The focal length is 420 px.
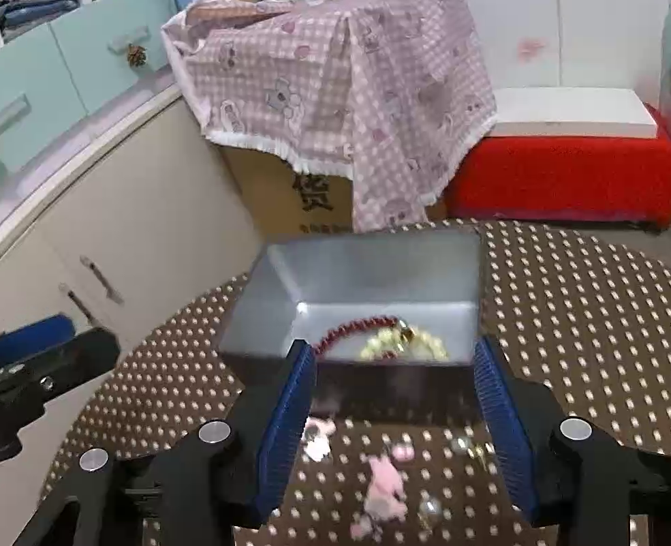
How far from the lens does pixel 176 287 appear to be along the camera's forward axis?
935mm

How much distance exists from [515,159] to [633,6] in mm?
713

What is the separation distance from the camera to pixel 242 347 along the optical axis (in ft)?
0.814

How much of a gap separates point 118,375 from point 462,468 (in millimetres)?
293

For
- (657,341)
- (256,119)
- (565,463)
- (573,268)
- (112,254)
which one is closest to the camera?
(565,463)

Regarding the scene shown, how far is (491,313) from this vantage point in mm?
272

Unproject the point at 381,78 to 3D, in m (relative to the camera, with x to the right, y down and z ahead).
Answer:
(0.079, -0.366, 0.732)

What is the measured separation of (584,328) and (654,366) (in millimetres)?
55

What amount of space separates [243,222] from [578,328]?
100.2 centimetres

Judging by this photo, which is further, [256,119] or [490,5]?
[490,5]

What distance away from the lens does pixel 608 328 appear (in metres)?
0.230

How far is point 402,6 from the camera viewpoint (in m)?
0.788

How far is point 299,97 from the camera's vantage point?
0.770m

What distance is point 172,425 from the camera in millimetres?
280

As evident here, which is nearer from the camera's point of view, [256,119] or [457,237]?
[457,237]

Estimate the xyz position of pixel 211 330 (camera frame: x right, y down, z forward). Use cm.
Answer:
(-10.5, 4.8, 34.4)

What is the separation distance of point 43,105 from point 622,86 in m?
1.691

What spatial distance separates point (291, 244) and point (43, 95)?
0.758 metres

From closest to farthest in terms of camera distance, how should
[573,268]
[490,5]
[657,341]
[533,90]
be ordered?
[657,341], [573,268], [490,5], [533,90]

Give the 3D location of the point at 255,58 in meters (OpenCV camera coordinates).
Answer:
(-0.172, -0.426, 0.765)

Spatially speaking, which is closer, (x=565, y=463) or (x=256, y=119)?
(x=565, y=463)

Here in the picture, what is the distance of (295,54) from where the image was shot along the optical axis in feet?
2.349

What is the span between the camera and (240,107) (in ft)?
2.830
